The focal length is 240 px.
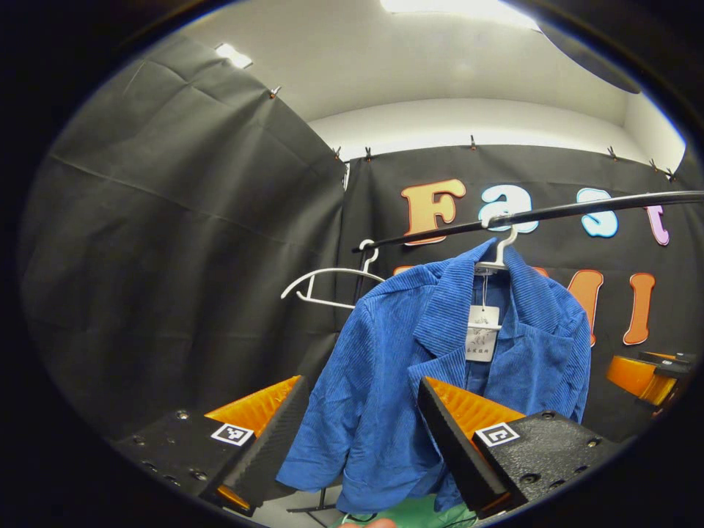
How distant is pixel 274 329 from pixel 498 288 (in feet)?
2.254

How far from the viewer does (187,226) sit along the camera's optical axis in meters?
0.485

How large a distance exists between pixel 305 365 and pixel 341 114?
2660 millimetres

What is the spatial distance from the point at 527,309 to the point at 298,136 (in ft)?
3.415

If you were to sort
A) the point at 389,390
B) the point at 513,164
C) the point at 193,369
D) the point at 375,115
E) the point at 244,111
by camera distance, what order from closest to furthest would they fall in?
the point at 389,390 < the point at 193,369 < the point at 244,111 < the point at 513,164 < the point at 375,115

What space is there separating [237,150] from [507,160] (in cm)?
106.2

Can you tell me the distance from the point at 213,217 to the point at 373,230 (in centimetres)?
67.5

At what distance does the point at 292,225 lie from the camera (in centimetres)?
85.5

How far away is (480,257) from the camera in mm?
293

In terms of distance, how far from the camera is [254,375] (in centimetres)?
63.0

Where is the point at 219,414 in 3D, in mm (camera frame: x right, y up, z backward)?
(-68, -84, -79)

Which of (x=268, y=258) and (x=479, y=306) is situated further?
(x=268, y=258)

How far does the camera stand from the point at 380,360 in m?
0.279

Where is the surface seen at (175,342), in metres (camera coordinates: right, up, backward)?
(-0.443, -0.217, -0.429)

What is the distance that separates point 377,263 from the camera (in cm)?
95.1

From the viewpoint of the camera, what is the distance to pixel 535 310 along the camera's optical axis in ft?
0.731

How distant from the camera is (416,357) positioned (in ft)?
0.889

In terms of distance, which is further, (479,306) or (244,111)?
(244,111)

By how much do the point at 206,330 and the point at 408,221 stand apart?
0.839 meters

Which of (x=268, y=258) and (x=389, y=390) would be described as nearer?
(x=389, y=390)

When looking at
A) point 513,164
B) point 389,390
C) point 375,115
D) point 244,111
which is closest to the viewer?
point 389,390

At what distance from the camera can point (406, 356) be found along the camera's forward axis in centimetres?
28.0

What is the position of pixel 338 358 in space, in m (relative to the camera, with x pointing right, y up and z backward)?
(-0.020, -0.149, -0.301)
